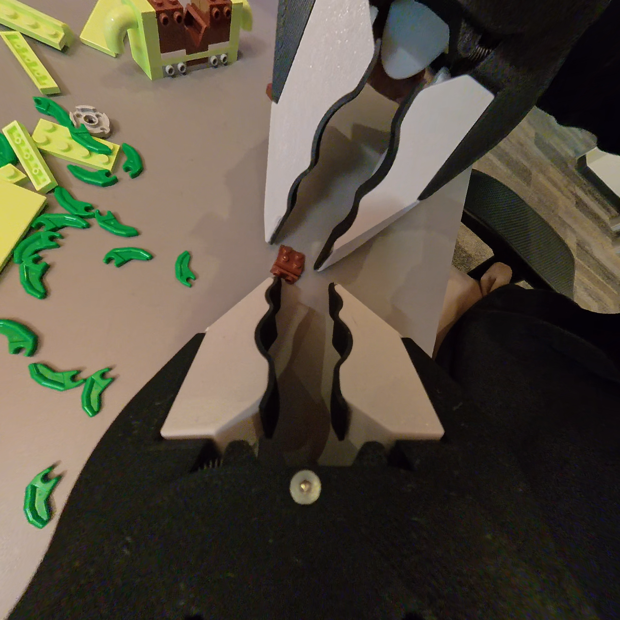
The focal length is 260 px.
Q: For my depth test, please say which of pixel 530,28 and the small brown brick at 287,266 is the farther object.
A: small brown brick at 287,266
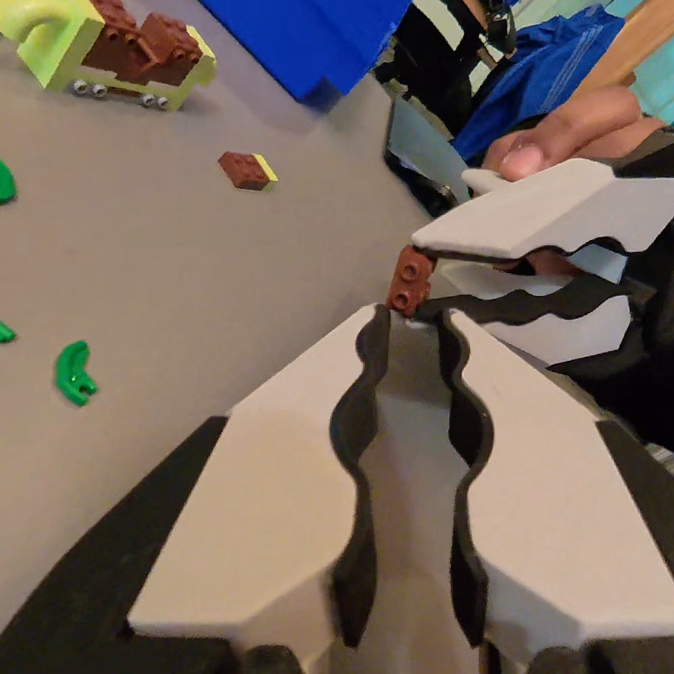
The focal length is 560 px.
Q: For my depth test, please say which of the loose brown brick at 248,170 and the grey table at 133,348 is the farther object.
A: loose brown brick
